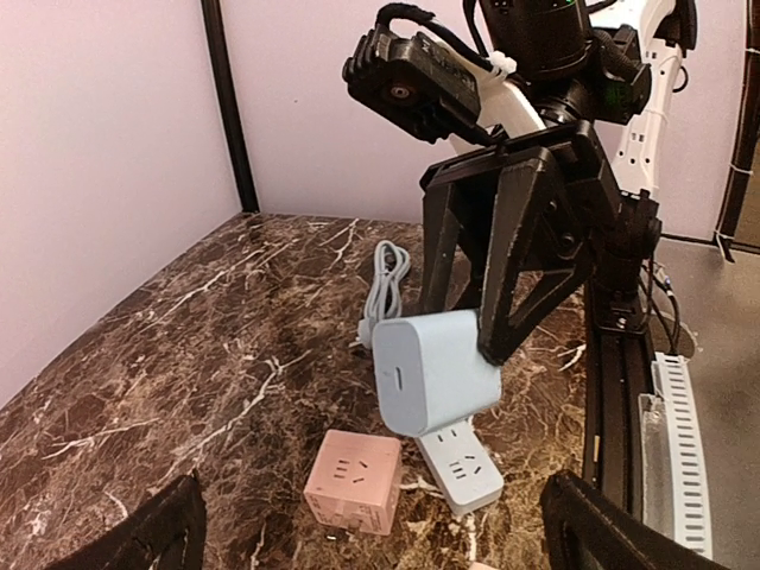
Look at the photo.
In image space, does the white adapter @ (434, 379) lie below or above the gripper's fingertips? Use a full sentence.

The white adapter @ (434, 379) appears above the gripper's fingertips in the shot.

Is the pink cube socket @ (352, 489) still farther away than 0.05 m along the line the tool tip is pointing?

yes

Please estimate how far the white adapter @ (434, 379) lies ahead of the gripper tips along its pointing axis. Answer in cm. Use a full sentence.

The approach-axis offset between the TCP and the white adapter @ (434, 379) is 4.7 cm.

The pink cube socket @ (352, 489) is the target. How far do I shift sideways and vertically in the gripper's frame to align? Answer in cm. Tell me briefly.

Go 1.6 cm left and 14.6 cm down.

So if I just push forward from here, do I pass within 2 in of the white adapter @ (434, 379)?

yes

